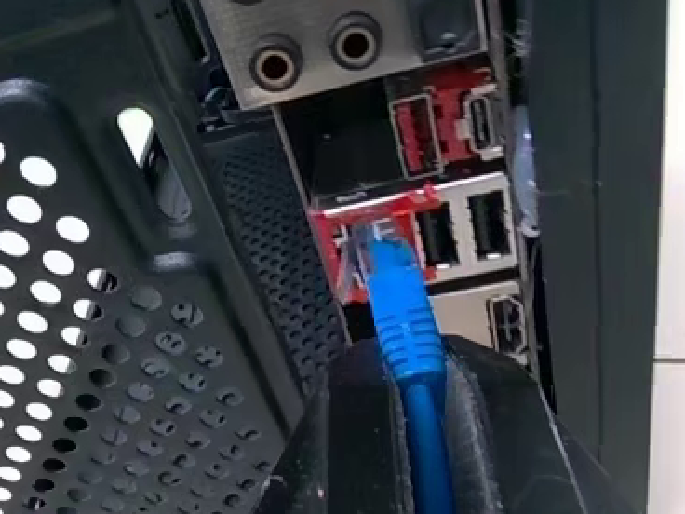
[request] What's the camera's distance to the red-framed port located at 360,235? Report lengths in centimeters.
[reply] Approximately 12 centimetres.
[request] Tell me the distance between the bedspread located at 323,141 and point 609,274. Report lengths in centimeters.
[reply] The camera can't see the bedspread from here.
